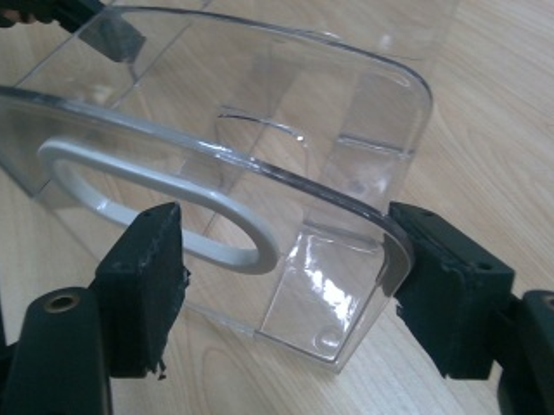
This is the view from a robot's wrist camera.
[request] the depth at the end panel near 291,227?
[reply] The end panel near 291,227 sits about 0.24 meters away.
[request] Where along the depth axis is the spot at 411,154, counting from the camera?
[reply] It's 0.27 meters away.
[request] Guess how far the spot at 12,218 is from the lens.
[reply] About 0.25 meters from the camera.
[request] Judging by depth only, is the spot at 149,334 nearer to the viewer than the spot at 324,76? Answer yes or no.
[reply] yes
[request] The spot at 179,329 — depth?
[reply] 0.20 meters, roughly.
[request] i need the depth for the spot at 463,85
[reply] Depth: 0.31 meters.
